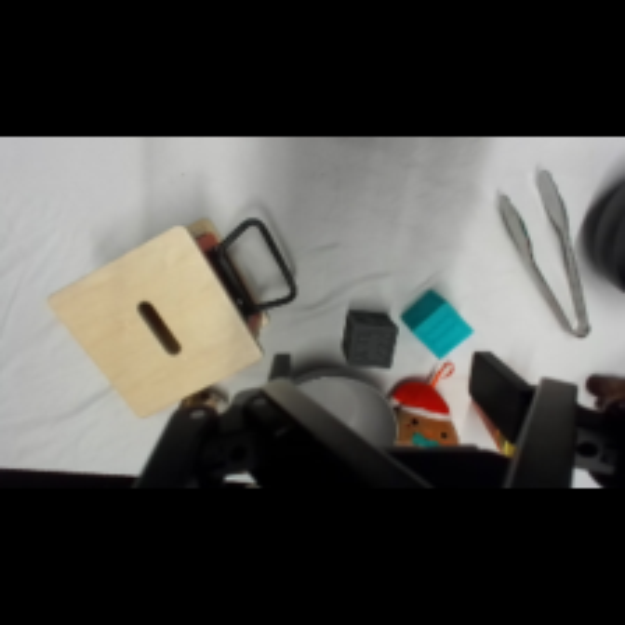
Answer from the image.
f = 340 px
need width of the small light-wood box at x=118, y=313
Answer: 151 mm
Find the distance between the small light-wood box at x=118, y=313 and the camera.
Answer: 332 mm
